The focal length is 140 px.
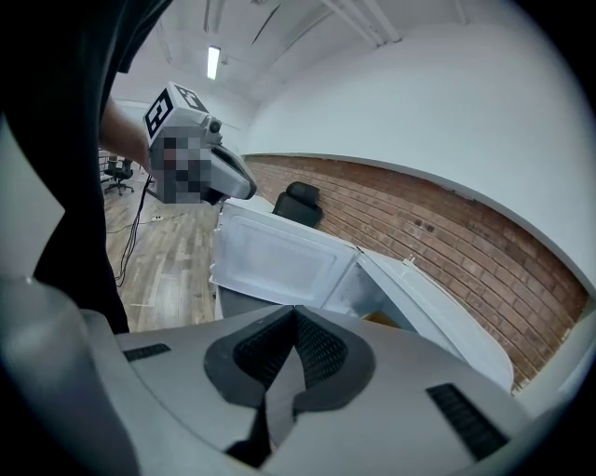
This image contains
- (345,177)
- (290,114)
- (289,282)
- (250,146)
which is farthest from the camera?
(250,146)

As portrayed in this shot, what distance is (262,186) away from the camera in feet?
7.26

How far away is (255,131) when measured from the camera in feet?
8.71

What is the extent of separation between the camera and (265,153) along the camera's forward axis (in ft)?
6.63

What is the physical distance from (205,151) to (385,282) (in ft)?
1.20

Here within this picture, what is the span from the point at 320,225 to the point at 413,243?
0.68 m

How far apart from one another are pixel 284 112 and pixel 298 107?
409mm

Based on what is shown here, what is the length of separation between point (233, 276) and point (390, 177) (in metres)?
0.96

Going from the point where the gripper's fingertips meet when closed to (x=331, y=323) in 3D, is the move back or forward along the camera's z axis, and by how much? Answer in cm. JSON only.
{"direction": "back", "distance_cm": 2.6}

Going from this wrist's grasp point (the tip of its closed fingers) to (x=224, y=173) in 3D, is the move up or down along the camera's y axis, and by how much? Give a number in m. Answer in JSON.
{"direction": "up", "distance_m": 0.123}

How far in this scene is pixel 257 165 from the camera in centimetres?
258.0

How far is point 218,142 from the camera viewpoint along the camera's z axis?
6.92 inches

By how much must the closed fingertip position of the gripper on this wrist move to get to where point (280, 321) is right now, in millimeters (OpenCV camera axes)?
(-5, 7, -17)

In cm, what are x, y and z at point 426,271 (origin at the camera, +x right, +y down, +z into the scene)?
(64.0, 17.3, 54.3)

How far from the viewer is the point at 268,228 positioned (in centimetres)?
30.6

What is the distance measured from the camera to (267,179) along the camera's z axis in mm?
2073

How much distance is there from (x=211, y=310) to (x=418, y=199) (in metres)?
1.54

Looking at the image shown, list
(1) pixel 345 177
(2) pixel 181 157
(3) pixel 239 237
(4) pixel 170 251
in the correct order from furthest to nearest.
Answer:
1. (4) pixel 170 251
2. (1) pixel 345 177
3. (3) pixel 239 237
4. (2) pixel 181 157

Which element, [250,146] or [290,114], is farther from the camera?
[250,146]

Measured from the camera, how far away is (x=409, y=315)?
7.27 inches

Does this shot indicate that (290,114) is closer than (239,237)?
No

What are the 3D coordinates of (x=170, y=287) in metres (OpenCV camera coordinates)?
(-1.021, 0.416, 0.866)

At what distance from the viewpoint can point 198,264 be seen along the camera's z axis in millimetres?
1235

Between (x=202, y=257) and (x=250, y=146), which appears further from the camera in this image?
(x=250, y=146)

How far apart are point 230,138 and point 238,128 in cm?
33.3

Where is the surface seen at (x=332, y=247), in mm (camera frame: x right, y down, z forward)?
(85, 28, 334)

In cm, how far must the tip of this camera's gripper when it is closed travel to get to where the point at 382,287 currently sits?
24.0
